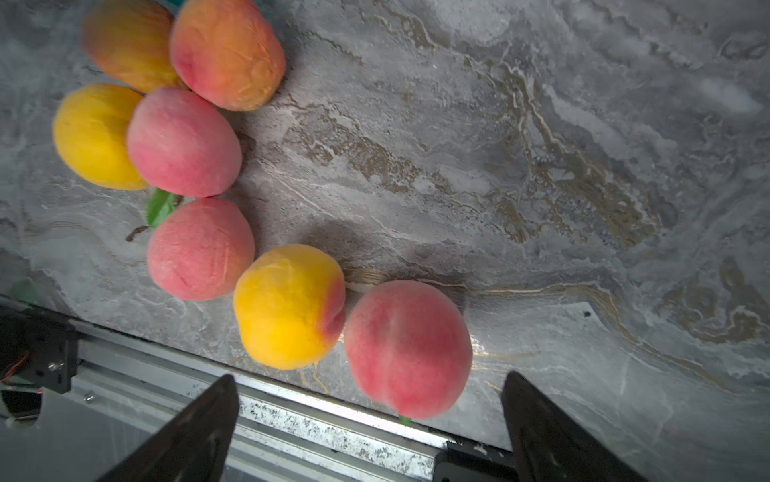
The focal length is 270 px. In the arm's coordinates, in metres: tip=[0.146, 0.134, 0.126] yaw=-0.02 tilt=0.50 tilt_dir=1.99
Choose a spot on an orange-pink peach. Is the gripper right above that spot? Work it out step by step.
Orange-pink peach: at (228, 61)
Spot straight below the gripper: (396, 334)
Error right in the picture ~ -0.117 m
Error up in the picture ~ 0.159 m
Picture right, in the arm's axes = (cos(yaw), sin(yaw)) = (cos(-0.02), sin(-0.02)) = (1.000, -0.020)
Picture up, in the arm's axes = (-sin(yaw), cos(yaw)) = (0.020, 1.000)
Move = error right * picture right + error up * picture up = -0.117 * (1.000, -0.020) + 0.159 * (0.020, 1.000) = (-0.114, 0.161) m
New position = tip + move = (0.146, 0.134) + (-0.114, 0.161) = (0.032, 0.295) m
Length of the move = sqrt((-0.114)**2 + 0.161**2) = 0.197 m
Lined up (within 0.02 m)? 0.197 >= 0.02, so no
